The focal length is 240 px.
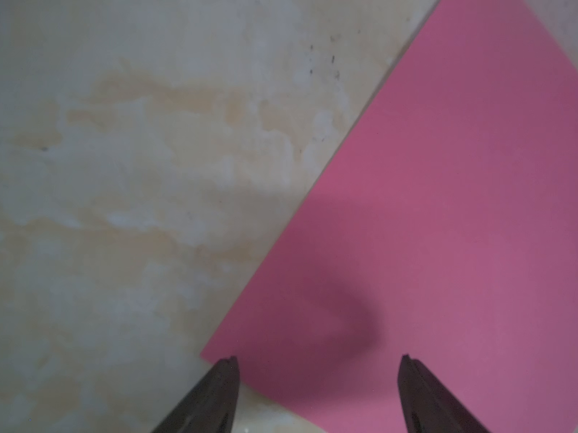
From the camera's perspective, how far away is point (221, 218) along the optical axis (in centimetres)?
9.2

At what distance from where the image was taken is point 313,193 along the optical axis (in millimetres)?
95

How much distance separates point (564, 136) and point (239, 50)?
0.147 metres

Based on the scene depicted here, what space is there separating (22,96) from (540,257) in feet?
0.692

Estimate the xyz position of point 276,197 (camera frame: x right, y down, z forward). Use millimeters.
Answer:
(-4, -6, 94)

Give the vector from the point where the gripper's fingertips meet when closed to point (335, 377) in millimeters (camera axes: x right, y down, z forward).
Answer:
(12, 11, 6)

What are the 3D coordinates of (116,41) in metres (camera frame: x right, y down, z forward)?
(-0.056, -0.053, 0.086)

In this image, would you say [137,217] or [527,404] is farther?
[527,404]

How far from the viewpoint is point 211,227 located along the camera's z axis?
0.092m

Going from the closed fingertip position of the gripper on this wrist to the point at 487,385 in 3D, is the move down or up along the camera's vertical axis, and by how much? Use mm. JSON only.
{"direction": "down", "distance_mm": 23}

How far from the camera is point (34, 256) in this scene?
0.088m

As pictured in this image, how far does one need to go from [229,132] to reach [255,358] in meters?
0.082

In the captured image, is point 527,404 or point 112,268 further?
point 527,404

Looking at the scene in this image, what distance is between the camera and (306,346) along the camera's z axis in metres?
0.097

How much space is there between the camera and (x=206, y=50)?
89 mm

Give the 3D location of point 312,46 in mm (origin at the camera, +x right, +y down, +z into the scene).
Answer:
(9, -59, 92)

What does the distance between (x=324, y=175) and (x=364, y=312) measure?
56 millimetres

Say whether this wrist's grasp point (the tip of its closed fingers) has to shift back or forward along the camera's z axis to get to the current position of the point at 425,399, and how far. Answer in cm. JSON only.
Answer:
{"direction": "back", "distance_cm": 2.6}

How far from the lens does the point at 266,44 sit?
9.0 centimetres

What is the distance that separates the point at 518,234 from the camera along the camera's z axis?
10.4cm

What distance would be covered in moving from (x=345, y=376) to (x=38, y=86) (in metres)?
0.146

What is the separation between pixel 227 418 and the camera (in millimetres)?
83

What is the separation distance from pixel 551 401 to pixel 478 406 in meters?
0.046

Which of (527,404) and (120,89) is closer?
(120,89)

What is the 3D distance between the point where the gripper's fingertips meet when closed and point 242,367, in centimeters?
2.6
